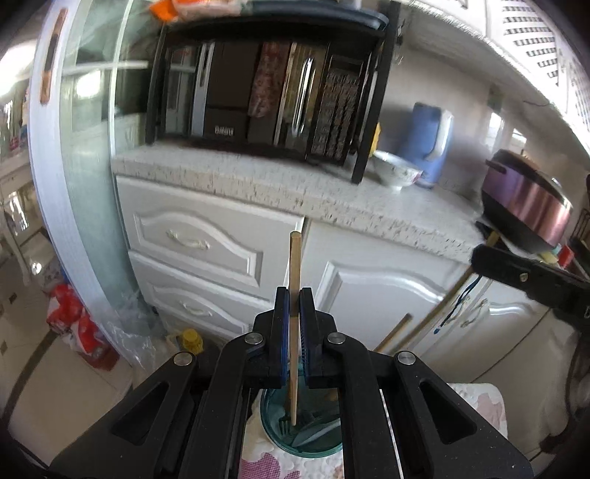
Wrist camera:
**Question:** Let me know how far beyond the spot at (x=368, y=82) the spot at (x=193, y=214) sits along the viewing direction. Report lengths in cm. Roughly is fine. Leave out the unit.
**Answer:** 9

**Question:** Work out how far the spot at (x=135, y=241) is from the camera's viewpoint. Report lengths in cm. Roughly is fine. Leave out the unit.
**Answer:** 50

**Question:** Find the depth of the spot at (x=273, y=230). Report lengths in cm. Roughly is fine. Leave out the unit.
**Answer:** 39

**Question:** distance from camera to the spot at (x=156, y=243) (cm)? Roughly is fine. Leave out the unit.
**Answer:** 48

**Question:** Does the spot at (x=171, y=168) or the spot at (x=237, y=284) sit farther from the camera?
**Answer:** spot at (x=237, y=284)

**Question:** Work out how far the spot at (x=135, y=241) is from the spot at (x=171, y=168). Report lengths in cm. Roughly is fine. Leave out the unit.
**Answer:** 26

